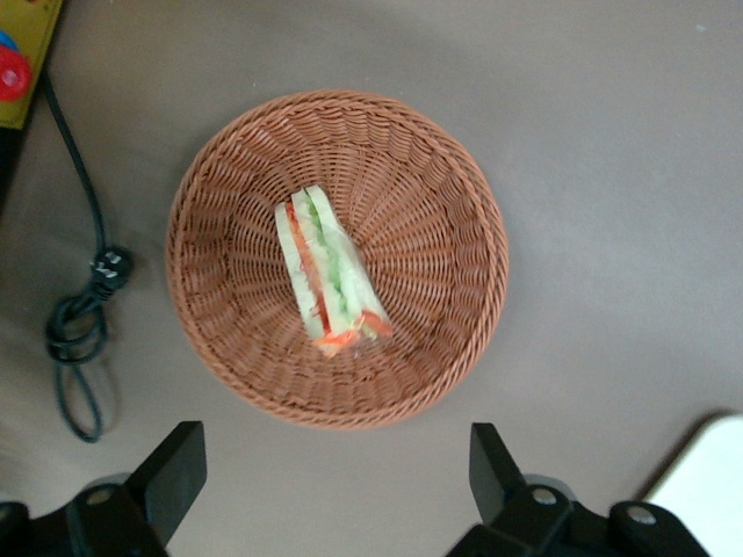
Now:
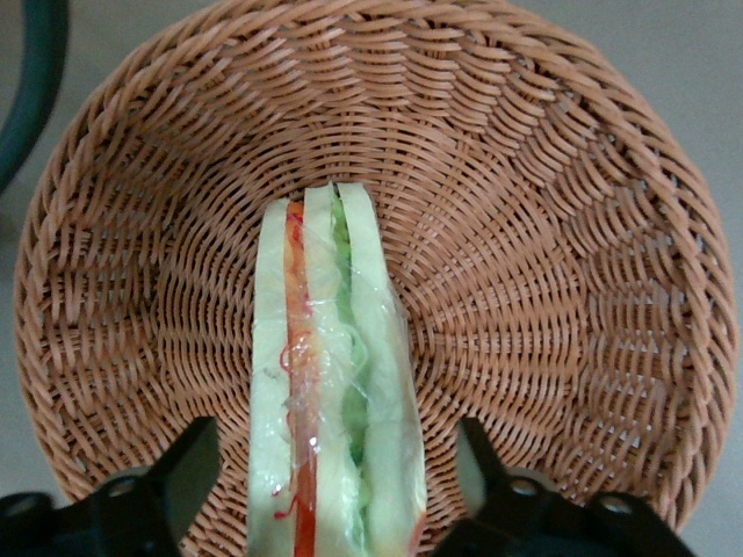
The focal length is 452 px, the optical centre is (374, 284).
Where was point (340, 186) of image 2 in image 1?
[307, 189]
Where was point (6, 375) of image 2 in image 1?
[159, 339]
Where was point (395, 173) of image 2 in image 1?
[332, 175]
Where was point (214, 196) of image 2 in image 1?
[246, 211]
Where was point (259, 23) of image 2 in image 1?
[251, 128]
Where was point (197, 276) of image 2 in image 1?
[248, 254]
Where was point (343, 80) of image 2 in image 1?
[294, 138]
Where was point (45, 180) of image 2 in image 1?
[171, 224]
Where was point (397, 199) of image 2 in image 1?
[337, 187]
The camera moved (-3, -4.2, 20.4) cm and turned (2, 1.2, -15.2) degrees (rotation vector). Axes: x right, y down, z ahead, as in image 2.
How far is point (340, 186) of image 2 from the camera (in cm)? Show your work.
Match in image 1: (307, 189)
Lens distortion: small
Without the rotation = (307, 189) rotated by (-2, -1.2, 15.2) degrees = (323, 190)
Parallax in x = 323 − 340 = -17 px
Pixels from centre = 323 − 374 = -51 px
Depth = (focal length × move right − pixels from centre × move ahead) ÷ parallax = (452 × (-3) − (-51) × 20.4) ÷ (-17) = (-1356 − (-1040.4)) ÷ (-17) = -315.6 ÷ (-17) = 18.6 cm
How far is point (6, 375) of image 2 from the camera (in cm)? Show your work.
Match in image 1: (159, 339)
Lens distortion: small
Without the rotation = (159, 339) rotated by (-2, -1.2, 15.2) degrees = (138, 295)
Parallax in x = 138 − 6 = 132 px
Pixels from centre = 138 − 374 = -236 px
Depth = (focal length × move right − pixels from centre × move ahead) ÷ parallax = (452 × (-3) − (-236) × 20.4) ÷ 132 = (-1356 − (-4814.4)) ÷ 132 = 3458.4 ÷ 132 = 26.2 cm
